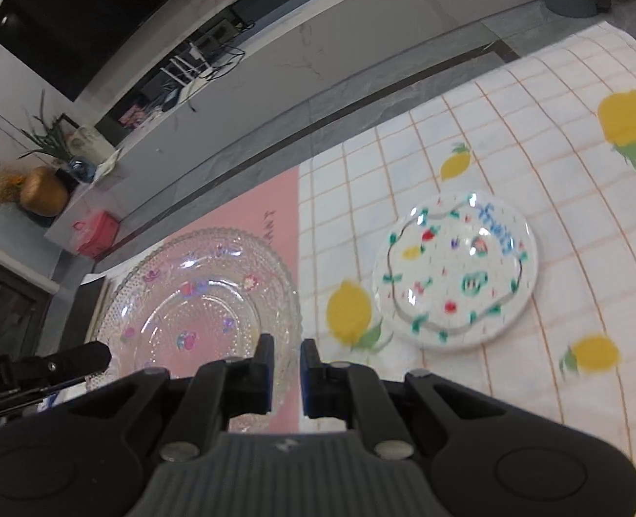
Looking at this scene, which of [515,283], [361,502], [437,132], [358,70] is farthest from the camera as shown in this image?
[358,70]

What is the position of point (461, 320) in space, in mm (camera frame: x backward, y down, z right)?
(-273, 49, 115)

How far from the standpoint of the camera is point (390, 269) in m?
0.333

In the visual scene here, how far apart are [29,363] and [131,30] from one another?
5.332 feet

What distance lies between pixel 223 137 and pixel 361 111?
2.268 ft

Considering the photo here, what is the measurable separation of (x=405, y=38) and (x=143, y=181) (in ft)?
4.736

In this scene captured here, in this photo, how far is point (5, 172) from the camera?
5.728 feet

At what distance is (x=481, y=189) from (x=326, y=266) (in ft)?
0.584

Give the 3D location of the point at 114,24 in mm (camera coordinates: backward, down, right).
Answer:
(-1166, -1024, -856)

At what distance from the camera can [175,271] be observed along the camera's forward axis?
20.2 cm

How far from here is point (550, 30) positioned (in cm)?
88.0

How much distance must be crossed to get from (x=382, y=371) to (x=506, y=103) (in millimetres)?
321

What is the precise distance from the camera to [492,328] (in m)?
0.251

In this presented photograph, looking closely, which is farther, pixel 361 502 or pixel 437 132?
pixel 437 132

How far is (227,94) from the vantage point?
1.387 metres

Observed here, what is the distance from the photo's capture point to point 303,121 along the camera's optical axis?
1367mm

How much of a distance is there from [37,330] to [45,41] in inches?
79.05

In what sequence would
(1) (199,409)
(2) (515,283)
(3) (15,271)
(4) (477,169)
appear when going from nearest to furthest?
(1) (199,409)
(2) (515,283)
(4) (477,169)
(3) (15,271)

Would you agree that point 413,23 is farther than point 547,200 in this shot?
Yes

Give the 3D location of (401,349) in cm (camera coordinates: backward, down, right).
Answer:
(-29.7, 7.6, 7.1)

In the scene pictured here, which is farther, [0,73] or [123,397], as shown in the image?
[0,73]

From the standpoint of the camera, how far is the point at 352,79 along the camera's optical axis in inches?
52.67

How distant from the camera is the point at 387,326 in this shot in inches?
12.36
